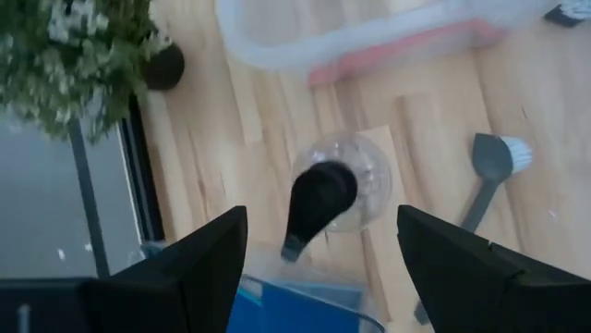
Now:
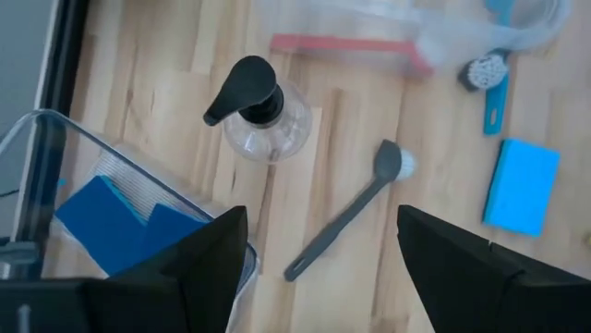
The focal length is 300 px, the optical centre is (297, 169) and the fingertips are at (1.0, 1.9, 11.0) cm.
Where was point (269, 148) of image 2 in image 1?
[357, 217]
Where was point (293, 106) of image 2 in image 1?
[361, 160]
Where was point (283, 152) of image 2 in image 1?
[372, 212]
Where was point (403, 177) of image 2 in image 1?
[520, 170]
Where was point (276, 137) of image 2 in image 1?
[362, 205]
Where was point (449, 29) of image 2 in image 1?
out of view
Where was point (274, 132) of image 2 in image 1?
[359, 203]
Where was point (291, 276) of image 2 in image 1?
[422, 318]
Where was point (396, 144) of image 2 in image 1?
[495, 135]
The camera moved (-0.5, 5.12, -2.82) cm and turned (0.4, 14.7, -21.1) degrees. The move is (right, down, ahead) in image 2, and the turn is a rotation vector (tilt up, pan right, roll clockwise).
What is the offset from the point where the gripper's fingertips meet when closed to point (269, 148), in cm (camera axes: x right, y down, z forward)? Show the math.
In image 1: (357, 217)
Lens distortion: small
Corrected for the turn = (357, 217) rotated by (-0.4, -14.7, 21.1) degrees = (260, 223)
Shift in y = 223 - 148 = 75 px
Pixels from centre = 223 - 169 = 54 px
Depth = (focal length * move down - pixels from centre * move ahead) / shift = (300 * 5.12 - 54 * (-2.82)) / 75 = (1536 - (-152.28)) / 75 = 1688.28 / 75 = 22.5 cm
Right of the camera = (x - centre x) * depth / focal length = (269 - 297) * 22.5 / 300 = -2.1 cm
Down from the camera = (y - centre y) * depth / focal length = (148 - 169) * 22.5 / 300 = -1.6 cm
Offset = (right, down, depth) - fingertips = (-2.1, -1.6, 22.5) - (1.0, 1.9, 11.0) = (-3.1, -3.5, 11.5) cm
Would the fingertips close on that exact spot? no
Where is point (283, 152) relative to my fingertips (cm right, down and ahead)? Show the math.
In image 1: (372, 212)
Lens distortion: small
Corrected for the turn = (372, 212) rotated by (-0.4, -14.7, 21.1) degrees = (275, 223)
Shift in y = 223 - 152 = 71 px
Pixels from centre = 223 - 169 = 54 px
Depth = (focal length * move down - pixels from centre * move ahead) / shift = (300 * 5.12 - 54 * (-2.82)) / 71 = (1536 - (-152.28)) / 71 = 1688.28 / 71 = 23.8 cm
Right of the camera = (x - centre x) * depth / focal length = (283 - 297) * 23.8 / 300 = -1.1 cm
Down from the camera = (y - centre y) * depth / focal length = (152 - 169) * 23.8 / 300 = -1.3 cm
Offset = (right, down, depth) - fingertips = (-1.1, -1.3, 23.8) - (1.0, 1.9, 11.0) = (-2.1, -3.2, 12.8) cm
Would the fingertips close on that exact spot? no
